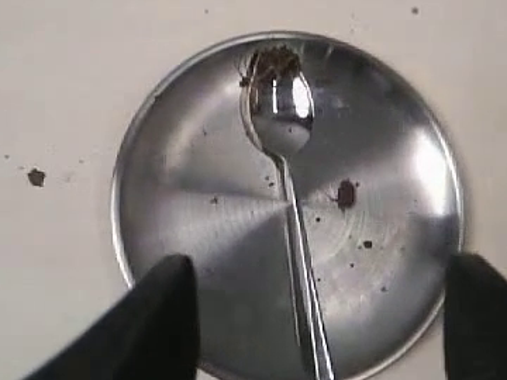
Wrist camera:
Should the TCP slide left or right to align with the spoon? left
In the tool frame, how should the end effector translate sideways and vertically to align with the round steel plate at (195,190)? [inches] left: 2.6 / down: 3.7
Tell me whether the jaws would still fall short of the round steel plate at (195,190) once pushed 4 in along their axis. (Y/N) Y
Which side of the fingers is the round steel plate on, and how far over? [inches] left: 2.6
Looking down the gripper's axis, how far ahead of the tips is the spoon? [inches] 10.9
